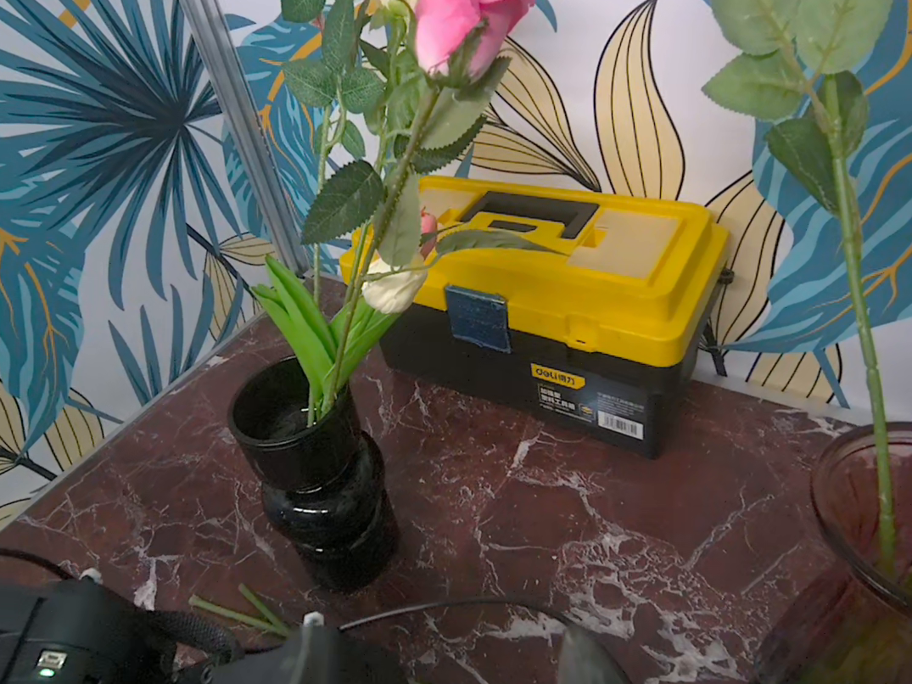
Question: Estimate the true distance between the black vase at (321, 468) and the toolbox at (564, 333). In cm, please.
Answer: 22.6cm.

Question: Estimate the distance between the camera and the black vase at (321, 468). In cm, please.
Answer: 42.1cm.

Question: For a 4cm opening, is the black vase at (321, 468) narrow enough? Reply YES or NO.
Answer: NO.

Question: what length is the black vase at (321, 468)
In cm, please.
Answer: 19.8cm.

